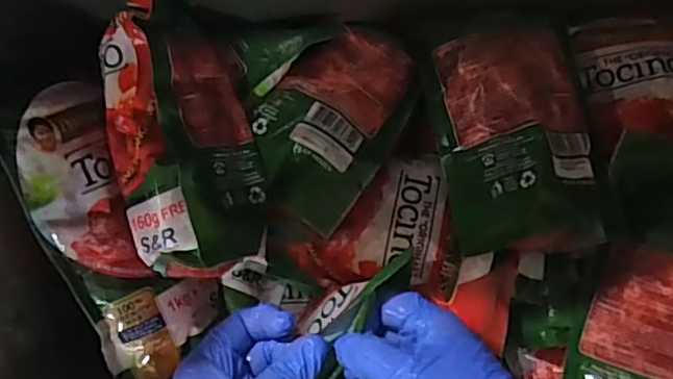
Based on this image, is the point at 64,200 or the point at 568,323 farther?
the point at 568,323

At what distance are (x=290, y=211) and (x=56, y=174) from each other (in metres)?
0.174

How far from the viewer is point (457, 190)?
1.645ft

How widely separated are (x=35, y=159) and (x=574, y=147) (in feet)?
1.341

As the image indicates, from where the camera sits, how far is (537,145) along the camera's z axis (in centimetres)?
48.2

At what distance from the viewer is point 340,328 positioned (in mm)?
347

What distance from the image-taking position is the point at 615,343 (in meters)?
0.483

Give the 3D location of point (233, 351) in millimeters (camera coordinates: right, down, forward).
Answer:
(-57, 90, 345)

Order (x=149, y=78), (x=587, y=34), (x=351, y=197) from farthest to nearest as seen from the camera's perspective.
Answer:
(x=587, y=34) > (x=351, y=197) > (x=149, y=78)

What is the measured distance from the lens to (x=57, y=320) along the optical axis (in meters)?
0.509

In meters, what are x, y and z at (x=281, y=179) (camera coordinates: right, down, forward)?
(-0.043, -0.008, 0.488)

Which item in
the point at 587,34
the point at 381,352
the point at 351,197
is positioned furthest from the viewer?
the point at 587,34

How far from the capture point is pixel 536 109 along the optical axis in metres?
0.498

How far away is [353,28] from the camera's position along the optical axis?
0.548m

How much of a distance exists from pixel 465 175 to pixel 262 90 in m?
0.182

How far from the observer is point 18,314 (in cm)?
47.3

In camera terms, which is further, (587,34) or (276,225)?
(587,34)

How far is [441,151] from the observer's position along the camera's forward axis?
52.1 centimetres

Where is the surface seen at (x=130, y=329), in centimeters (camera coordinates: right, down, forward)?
(-15.9, 10.8, 47.9)

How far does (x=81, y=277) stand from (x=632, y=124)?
46.3 cm

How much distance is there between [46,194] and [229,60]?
17.7 cm
